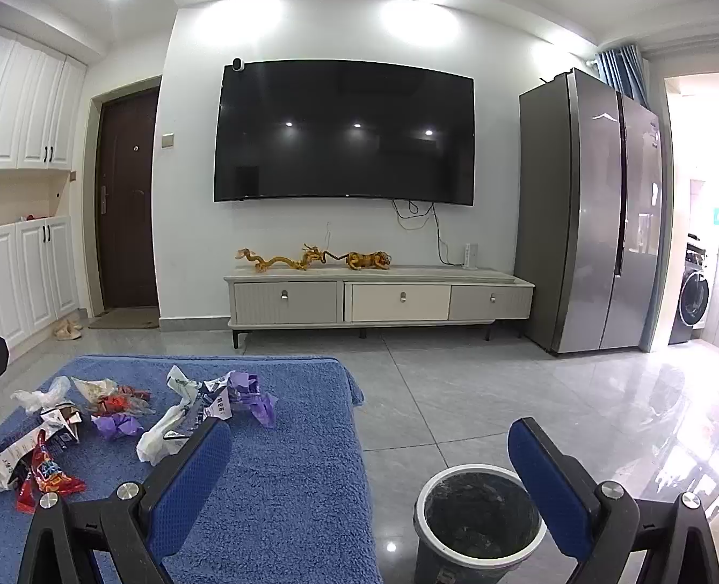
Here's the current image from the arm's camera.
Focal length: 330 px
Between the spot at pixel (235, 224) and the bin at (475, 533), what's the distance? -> The vector from the spot at pixel (235, 224) to the bin at (475, 533) has a length of 6.2 ft.
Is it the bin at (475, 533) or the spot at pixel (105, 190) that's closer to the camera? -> Comparing the bin at (475, 533) with the spot at pixel (105, 190), the nearer to the camera is the bin at (475, 533).
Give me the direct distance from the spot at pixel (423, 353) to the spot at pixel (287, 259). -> Measured point to point, the spot at pixel (423, 353) and the spot at pixel (287, 259) are 3.1 ft apart.
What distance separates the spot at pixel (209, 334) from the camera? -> Looking through the camera, the spot at pixel (209, 334) is about 6.3 ft away.
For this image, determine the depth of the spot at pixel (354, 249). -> Seen from the camera, the spot at pixel (354, 249) lies at a depth of 6.5 ft.
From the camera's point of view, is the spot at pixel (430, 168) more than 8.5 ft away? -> no
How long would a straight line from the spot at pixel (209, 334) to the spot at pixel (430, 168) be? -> From the spot at pixel (209, 334) to the spot at pixel (430, 168) it is 5.6 ft.
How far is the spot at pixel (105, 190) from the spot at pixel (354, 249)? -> The distance separating the spot at pixel (105, 190) and the spot at pixel (354, 249) is roughly 7.6 ft.
